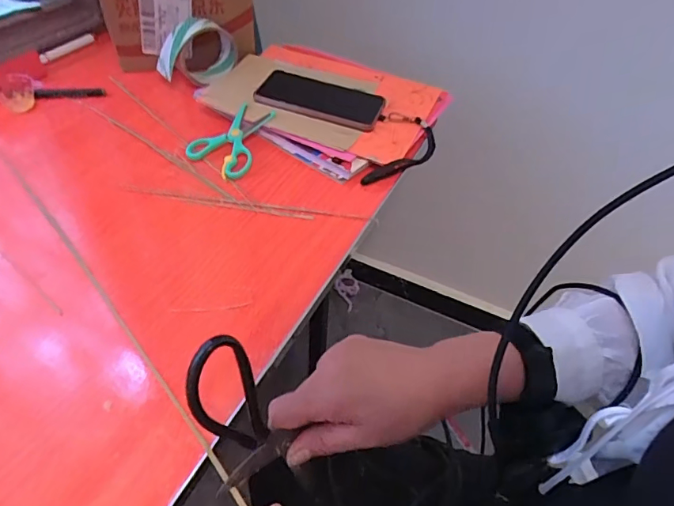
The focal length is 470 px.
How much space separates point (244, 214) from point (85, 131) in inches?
10.72

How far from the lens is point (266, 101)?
62.6 cm

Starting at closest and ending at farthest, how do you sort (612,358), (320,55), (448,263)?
(612,358), (320,55), (448,263)

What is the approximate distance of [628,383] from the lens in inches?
14.16

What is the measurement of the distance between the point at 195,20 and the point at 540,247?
24.88 inches

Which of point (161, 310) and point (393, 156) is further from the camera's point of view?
point (393, 156)

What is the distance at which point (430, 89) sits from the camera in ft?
2.268

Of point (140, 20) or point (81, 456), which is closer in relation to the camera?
point (81, 456)

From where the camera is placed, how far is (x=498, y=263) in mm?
829

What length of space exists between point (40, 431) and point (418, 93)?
59.7cm

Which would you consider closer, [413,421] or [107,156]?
[413,421]

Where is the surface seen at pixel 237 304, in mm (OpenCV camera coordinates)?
(-91, 47, 433)

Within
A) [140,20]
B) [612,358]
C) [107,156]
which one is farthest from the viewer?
[140,20]

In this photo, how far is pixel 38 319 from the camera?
1.323ft

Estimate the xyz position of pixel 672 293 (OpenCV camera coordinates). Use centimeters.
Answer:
(25.3, 3.1, 35.8)

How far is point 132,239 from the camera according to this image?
0.475 meters

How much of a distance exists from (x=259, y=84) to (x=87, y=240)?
33.6cm

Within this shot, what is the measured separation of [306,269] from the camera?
1.528ft

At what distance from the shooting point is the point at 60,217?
49.5 cm

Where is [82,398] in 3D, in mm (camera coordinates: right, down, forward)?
(-191, 110, 357)

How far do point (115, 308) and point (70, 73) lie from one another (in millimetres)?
469

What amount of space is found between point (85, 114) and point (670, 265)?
0.675 m

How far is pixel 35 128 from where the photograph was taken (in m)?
0.620
